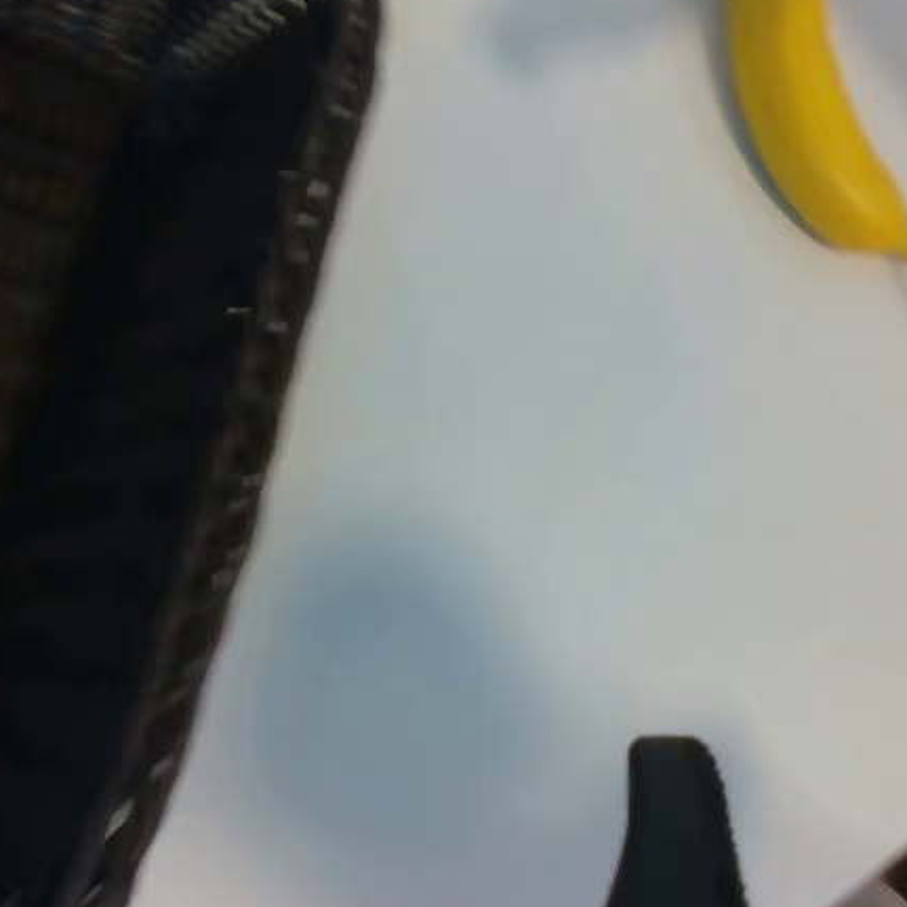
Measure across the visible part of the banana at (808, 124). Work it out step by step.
True span ≈ 4.2 cm
Endpoints: (756, 146), (850, 108)
Span in pixels = sqrt((850 - 756)^2 + (146 - 108)^2) = 101 px
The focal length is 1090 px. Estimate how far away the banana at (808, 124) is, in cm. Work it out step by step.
Distance from the camera = focal length * true span / span in pixels = 1090 * 4.2 / 101 = 45.3 cm
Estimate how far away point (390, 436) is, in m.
0.364
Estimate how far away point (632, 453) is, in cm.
42.0
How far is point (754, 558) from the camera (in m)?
0.448
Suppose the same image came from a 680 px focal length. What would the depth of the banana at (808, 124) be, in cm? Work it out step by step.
Distance from the camera = focal length * true span / span in pixels = 680 * 4.2 / 101 = 28.3 cm
